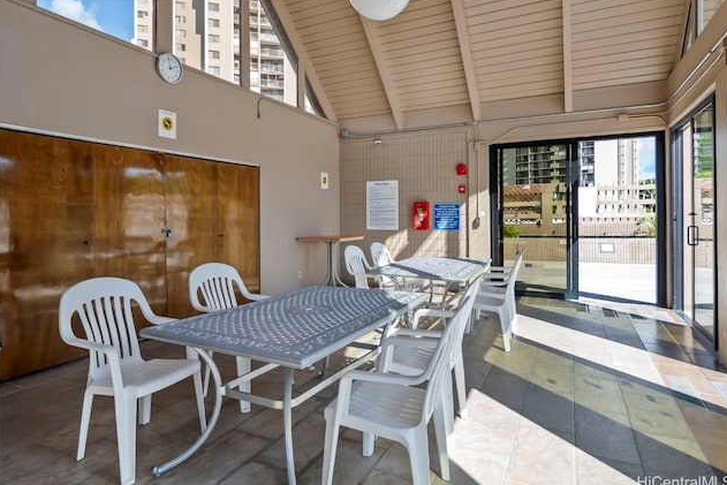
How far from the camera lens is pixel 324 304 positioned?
2.52 meters

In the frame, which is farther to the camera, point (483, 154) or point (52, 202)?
point (483, 154)

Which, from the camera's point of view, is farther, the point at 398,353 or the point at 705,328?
the point at 705,328

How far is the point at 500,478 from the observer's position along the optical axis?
6.38 ft

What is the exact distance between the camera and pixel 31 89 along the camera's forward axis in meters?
3.26

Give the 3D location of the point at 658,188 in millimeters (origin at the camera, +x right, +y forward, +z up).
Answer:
(4040, 5560, 742)

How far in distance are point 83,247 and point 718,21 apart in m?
5.94

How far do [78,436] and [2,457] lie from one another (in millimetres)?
332

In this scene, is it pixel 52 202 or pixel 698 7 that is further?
pixel 698 7

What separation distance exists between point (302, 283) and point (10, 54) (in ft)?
14.5

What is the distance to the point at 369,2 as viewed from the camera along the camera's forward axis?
3.37 meters

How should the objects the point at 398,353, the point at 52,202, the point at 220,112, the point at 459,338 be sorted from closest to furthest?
the point at 459,338
the point at 398,353
the point at 52,202
the point at 220,112

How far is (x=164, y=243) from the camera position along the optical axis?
438 cm

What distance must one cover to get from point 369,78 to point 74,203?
468 centimetres

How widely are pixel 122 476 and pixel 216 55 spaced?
4695 millimetres

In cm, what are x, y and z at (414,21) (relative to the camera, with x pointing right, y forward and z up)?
(70, 562, 306)

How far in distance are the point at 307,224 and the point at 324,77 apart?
251cm

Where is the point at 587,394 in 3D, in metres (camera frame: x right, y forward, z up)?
(1.58, 2.88, -1.08)

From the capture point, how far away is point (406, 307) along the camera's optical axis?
239 cm

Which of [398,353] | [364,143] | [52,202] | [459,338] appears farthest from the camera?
[364,143]

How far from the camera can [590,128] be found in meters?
5.89

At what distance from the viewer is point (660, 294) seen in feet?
18.3

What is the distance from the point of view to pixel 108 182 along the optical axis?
3850 mm
